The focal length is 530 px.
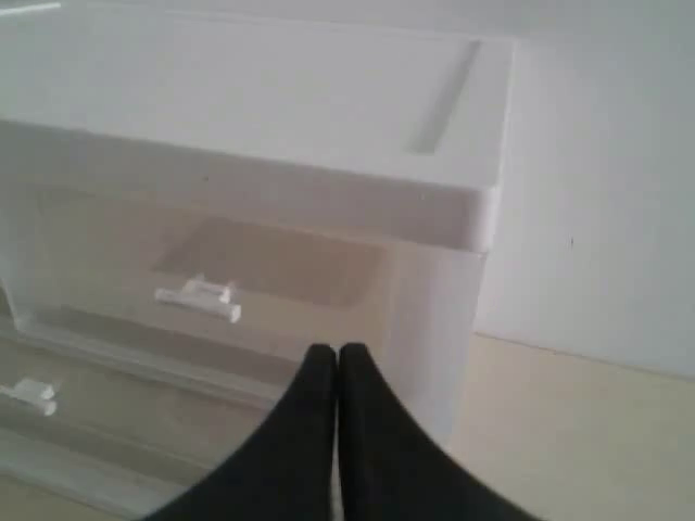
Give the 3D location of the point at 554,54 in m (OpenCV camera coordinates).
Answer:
(0.127, -0.112, 0.330)

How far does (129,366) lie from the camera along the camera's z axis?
0.220 m

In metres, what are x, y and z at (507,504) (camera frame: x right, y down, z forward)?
(0.019, 0.031, 0.063)

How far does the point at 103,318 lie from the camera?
0.212 meters

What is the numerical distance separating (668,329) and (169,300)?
367mm

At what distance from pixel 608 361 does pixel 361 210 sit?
36.3 centimetres

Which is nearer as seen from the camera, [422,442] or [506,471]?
[422,442]

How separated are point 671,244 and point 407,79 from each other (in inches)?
9.62

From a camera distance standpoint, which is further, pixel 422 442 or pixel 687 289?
pixel 687 289

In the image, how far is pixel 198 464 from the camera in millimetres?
247

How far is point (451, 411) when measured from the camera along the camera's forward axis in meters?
0.190

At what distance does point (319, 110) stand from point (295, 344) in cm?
8.5

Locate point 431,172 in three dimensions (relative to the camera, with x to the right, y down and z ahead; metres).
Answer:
(0.022, -0.017, 0.138)

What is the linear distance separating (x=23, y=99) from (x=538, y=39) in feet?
0.913

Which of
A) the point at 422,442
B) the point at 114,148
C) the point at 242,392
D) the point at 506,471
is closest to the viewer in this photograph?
the point at 422,442

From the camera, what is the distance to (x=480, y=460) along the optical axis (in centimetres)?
34.1

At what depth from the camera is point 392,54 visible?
0.282 m

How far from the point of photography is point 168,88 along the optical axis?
0.674 ft

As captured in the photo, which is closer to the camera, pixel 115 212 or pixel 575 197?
pixel 115 212

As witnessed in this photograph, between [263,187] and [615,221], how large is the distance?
0.985 ft

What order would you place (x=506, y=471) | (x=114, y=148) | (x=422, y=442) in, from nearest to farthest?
(x=422, y=442) < (x=114, y=148) < (x=506, y=471)

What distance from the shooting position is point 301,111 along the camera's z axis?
0.184 m

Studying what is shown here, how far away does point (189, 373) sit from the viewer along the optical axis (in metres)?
0.209
